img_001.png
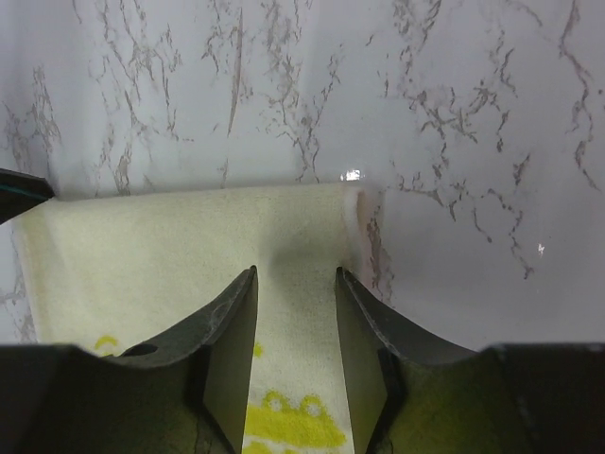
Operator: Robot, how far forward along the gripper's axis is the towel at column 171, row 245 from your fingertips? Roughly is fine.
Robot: ~4cm
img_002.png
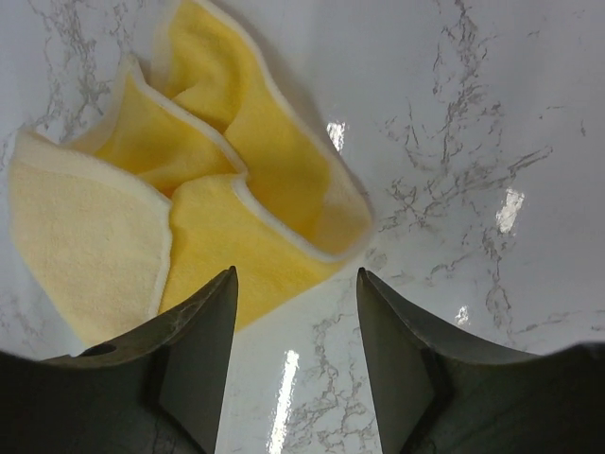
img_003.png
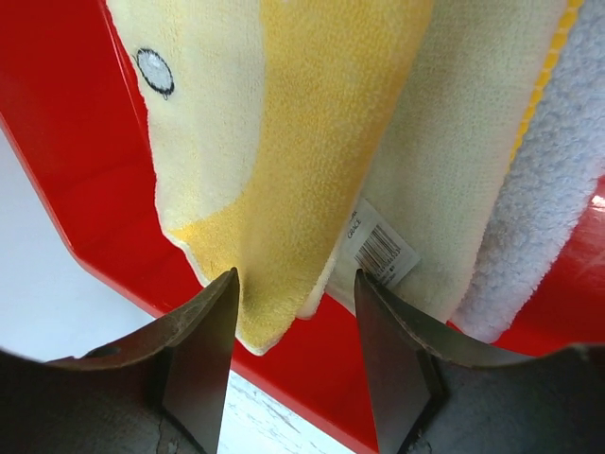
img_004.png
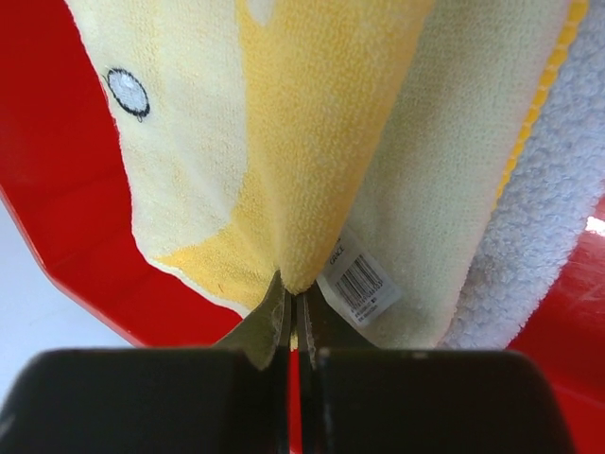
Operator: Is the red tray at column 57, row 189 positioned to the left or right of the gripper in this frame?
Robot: left
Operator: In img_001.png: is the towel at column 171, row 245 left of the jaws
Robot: yes
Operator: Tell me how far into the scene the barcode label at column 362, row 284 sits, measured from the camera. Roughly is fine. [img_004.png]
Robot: ~12cm
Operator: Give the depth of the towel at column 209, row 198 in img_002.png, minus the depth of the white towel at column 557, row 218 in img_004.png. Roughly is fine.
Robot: 9cm
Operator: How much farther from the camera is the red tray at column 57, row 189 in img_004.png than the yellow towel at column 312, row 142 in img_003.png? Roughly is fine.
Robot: 12cm
